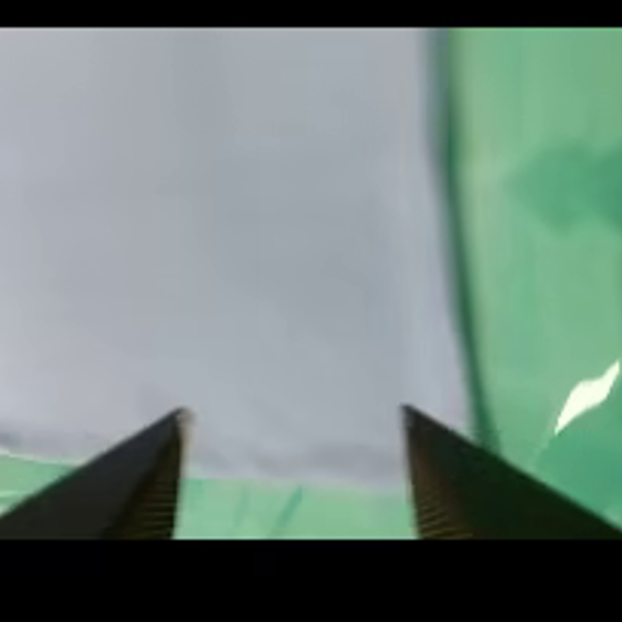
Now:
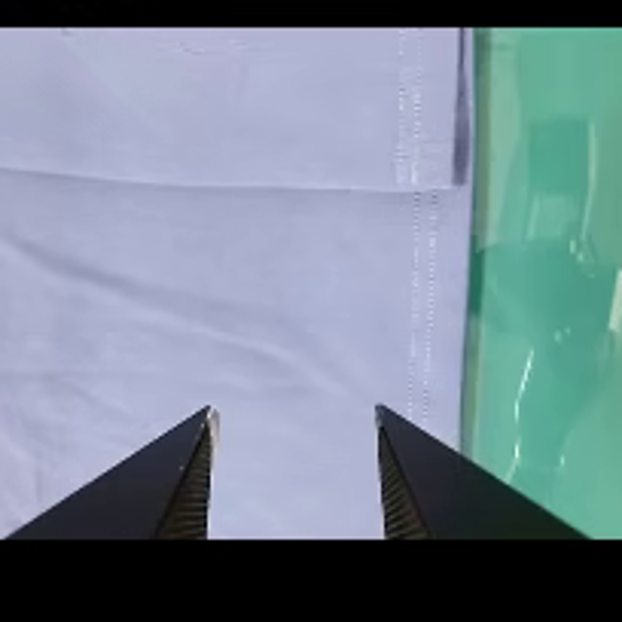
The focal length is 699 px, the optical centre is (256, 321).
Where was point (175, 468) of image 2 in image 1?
on the gripper
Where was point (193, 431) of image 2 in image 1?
on the gripper
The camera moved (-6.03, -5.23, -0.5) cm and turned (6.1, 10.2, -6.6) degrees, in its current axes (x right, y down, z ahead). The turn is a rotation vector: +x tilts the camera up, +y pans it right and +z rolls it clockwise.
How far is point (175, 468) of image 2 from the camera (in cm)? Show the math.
Same point in image 1: it moves with the camera, so can't triangulate
Depth by eye ~ 13.3 cm
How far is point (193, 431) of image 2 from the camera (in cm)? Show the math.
Same point in image 1: it moves with the camera, so can't triangulate
Depth by eye ~ 15.2 cm
